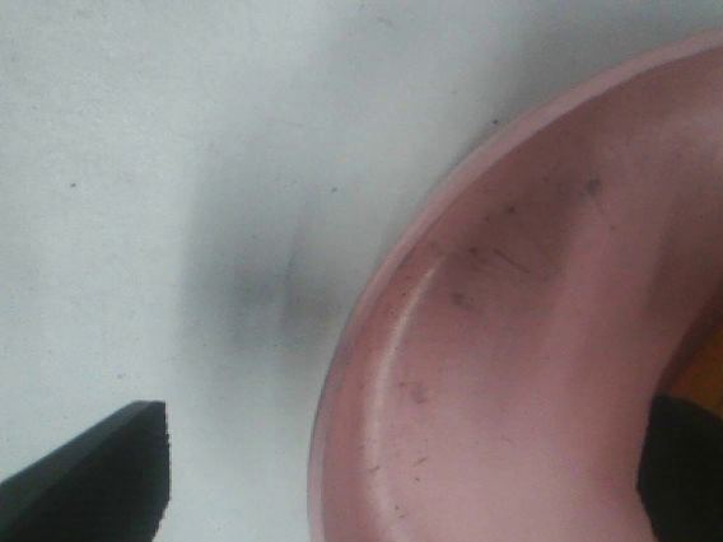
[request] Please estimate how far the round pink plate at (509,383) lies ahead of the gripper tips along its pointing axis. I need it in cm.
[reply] 3.0 centimeters.
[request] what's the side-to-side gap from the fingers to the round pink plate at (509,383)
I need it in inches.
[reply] 1.0 inches to the right.
